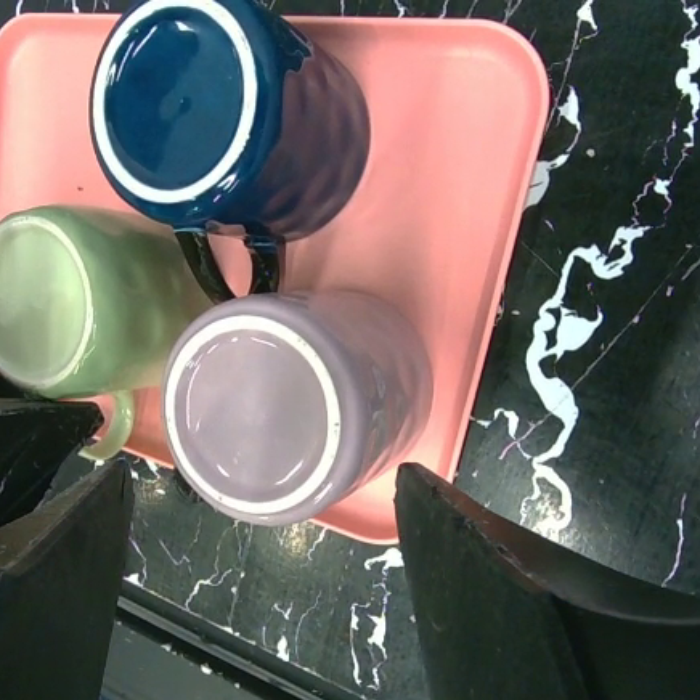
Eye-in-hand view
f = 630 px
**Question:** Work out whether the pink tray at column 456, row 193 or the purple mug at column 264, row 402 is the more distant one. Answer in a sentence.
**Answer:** Between the pink tray at column 456, row 193 and the purple mug at column 264, row 402, the greater distance from the camera belongs to the pink tray.

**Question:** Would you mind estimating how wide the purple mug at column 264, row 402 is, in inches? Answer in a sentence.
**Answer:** The purple mug at column 264, row 402 measures 3.1 in across.

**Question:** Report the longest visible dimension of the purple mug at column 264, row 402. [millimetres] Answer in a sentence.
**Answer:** The physical length of the purple mug at column 264, row 402 comes to roughly 111 mm.

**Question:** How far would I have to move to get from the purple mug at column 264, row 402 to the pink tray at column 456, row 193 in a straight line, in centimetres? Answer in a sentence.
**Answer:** The distance from the purple mug at column 264, row 402 to the pink tray at column 456, row 193 is 12.4 cm.

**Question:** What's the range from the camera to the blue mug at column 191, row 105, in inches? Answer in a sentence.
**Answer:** The blue mug at column 191, row 105 is at a depth of 8.6 in.

